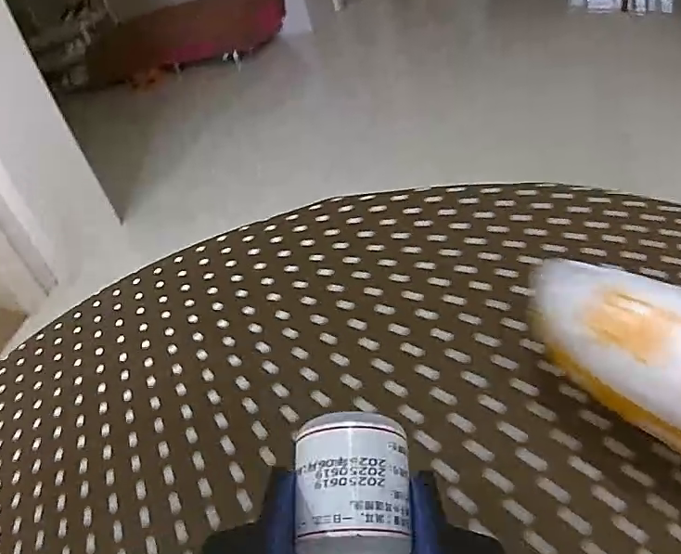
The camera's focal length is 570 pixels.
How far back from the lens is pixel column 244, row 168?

about 1.94 m

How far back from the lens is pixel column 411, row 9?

about 2.89 m

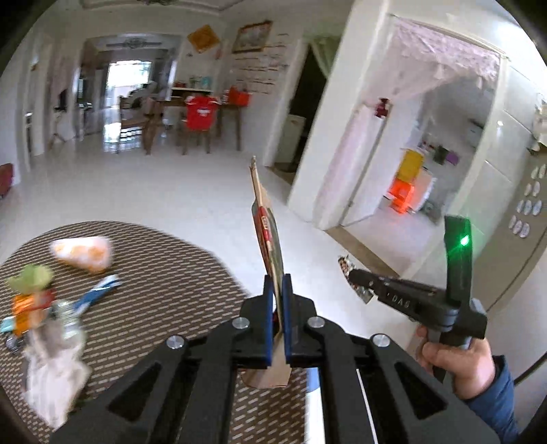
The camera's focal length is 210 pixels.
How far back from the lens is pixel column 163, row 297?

about 0.22 m

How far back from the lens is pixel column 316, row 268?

about 1.42 m

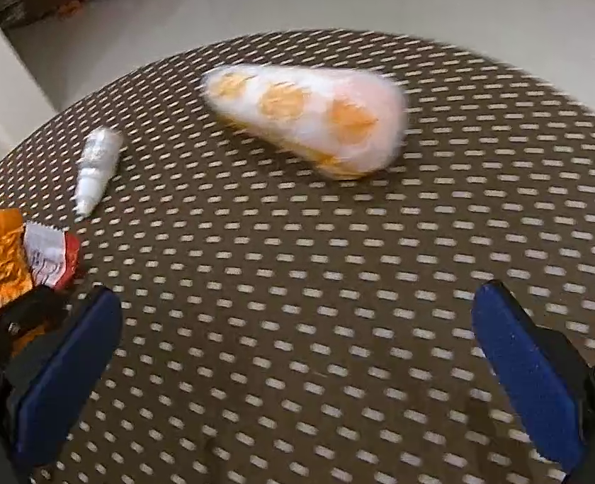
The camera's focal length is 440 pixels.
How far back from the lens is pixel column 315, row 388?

about 0.18 m

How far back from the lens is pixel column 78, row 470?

about 0.18 m

